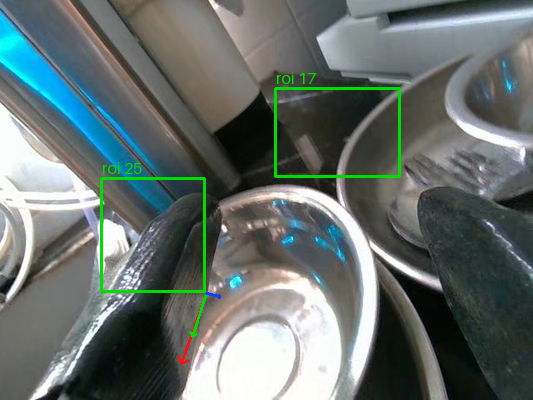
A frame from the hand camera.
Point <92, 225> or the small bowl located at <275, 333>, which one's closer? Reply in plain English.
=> Of the small bowl located at <275, 333> and point <92, 225>, nearest the camera position is the small bowl located at <275, 333>.
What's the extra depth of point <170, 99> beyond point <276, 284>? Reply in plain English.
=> Seen from the camera, point <170, 99> lies further off than point <276, 284> by about 8.3 cm.
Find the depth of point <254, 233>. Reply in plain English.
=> The distance from the camera to point <254, 233> comes out to 16.4 cm.
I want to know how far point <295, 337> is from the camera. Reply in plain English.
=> Seen from the camera, point <295, 337> lies at a depth of 14.6 cm.
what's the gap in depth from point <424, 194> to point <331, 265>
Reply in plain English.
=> Depth-wise, point <331, 265> exceeds point <424, 194> by 4.6 cm.
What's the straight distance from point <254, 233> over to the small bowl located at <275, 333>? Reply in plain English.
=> The vector from point <254, 233> to the small bowl located at <275, 333> has a length of 4.8 cm.
